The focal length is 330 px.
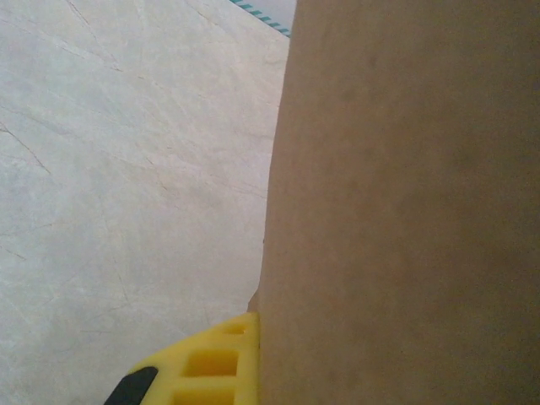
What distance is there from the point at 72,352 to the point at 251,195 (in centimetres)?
14.2

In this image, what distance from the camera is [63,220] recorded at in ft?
0.55

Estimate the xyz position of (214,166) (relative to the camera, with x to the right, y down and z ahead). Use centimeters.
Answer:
(-3.6, -2.6, 23.5)

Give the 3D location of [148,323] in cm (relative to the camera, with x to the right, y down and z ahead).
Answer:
(-6.1, 6.3, 17.2)

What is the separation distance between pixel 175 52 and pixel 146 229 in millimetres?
147

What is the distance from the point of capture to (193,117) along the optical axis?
0.788 ft

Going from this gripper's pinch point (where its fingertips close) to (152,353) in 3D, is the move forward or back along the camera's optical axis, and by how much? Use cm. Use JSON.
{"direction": "forward", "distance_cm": 7.4}

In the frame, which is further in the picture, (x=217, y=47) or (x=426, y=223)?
(x=217, y=47)

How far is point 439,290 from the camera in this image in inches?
1.59

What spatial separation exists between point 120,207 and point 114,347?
73 millimetres

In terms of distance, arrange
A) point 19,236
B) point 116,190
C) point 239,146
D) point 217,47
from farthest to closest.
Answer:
point 217,47, point 239,146, point 116,190, point 19,236

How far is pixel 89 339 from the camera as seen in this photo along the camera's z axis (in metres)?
0.15

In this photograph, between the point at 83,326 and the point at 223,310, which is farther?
the point at 223,310

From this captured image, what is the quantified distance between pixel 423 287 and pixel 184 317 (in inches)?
6.47

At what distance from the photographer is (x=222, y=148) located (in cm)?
24.5

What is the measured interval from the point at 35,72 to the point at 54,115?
0.03 m

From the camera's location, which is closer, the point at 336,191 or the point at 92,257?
the point at 336,191

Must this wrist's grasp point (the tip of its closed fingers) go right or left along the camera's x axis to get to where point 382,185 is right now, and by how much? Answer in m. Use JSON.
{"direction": "right", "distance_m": 0.017}

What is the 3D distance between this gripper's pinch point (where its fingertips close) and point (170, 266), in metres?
0.11

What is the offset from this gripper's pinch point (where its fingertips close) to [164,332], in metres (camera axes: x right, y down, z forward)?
(-0.054, 0.033, 0.081)

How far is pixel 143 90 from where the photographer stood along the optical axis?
22.5cm

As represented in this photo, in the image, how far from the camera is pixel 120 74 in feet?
0.72

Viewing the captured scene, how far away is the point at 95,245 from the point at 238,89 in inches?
6.77

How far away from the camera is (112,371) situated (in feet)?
0.51

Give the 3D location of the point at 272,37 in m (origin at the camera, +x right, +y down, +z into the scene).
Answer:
(0.007, -0.171, 0.339)

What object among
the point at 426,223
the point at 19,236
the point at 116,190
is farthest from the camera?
the point at 116,190

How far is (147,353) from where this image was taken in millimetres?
166
